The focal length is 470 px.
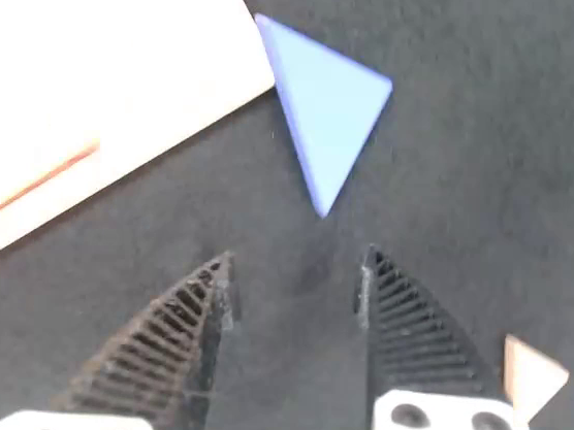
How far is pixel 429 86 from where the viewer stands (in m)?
0.159

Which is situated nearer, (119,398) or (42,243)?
(119,398)

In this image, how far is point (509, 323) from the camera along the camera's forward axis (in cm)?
20.2

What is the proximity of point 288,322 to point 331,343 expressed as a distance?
0.022 meters

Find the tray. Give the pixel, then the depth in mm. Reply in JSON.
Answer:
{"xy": [159, 100], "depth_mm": 149}

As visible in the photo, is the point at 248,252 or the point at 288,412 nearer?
the point at 248,252

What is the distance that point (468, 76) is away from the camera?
0.523ft

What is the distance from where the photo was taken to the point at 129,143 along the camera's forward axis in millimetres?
152

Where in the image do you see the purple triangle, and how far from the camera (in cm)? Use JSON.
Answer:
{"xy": [325, 120], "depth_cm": 15.3}

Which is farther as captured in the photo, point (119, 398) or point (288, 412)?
point (288, 412)

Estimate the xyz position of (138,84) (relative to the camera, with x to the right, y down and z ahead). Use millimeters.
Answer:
(-47, -41, 146)

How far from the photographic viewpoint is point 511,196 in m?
0.179

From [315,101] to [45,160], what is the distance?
8.9cm

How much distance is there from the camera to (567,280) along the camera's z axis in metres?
0.197

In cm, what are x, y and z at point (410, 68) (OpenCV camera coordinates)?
(4.1, -4.9, 15.6)

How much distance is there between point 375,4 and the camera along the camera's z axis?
5.79 inches

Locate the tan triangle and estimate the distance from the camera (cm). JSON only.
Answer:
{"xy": [535, 372], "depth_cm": 20.6}

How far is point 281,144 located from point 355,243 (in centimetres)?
4.8

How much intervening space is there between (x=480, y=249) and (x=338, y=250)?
5.7 cm

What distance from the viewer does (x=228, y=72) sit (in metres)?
0.149
